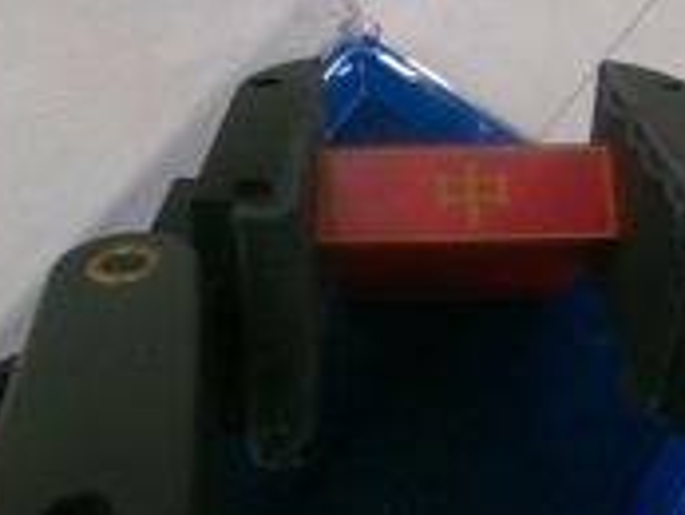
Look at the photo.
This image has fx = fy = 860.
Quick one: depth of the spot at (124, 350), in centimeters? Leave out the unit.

6.8

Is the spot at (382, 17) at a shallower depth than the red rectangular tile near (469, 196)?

no

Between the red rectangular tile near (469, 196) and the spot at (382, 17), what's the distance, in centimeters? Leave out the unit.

6.7

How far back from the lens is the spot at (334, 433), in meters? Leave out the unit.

0.122

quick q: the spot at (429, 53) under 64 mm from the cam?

no

